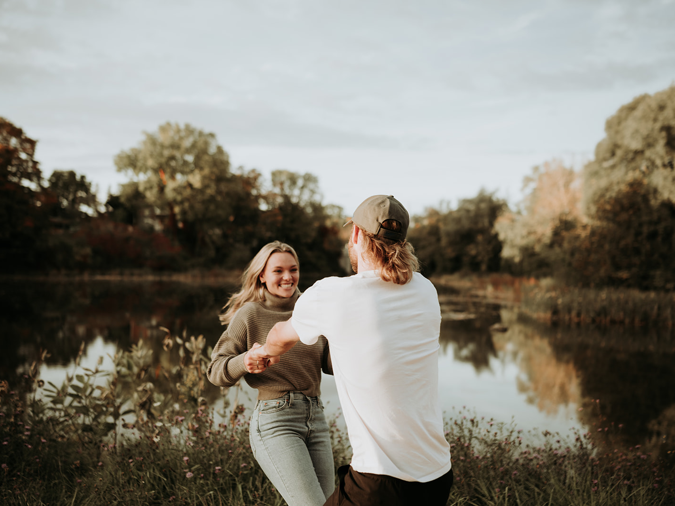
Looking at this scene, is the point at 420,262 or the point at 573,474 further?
the point at 573,474

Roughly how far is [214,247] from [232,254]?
6.75 ft

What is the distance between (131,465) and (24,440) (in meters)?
1.15

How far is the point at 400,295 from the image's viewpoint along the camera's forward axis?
1483 millimetres

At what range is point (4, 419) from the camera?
13.4 ft

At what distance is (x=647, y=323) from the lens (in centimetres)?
1652

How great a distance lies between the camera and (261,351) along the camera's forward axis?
73.3 inches

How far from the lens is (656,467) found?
4.04 m

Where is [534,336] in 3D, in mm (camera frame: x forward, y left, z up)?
(14055, -5546, -2368)

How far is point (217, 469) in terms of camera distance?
3237 mm

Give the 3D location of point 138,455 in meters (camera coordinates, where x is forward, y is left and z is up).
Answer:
(3.59, 1.45, -1.47)

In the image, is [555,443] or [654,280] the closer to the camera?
[555,443]

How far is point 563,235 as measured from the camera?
25.4 m

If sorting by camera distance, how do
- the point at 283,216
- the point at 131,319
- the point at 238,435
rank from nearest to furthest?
the point at 238,435 < the point at 131,319 < the point at 283,216

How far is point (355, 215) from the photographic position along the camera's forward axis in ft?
5.31

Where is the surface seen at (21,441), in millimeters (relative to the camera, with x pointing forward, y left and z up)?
(3906, 2505, -1493)

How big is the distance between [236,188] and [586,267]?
27249 millimetres

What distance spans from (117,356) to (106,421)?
65 cm

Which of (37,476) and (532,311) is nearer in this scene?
(37,476)

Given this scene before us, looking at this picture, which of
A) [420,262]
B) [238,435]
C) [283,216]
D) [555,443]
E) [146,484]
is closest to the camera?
[420,262]

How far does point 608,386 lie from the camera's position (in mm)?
9150

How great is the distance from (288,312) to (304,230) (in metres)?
44.6

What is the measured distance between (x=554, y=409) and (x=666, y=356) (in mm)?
5997
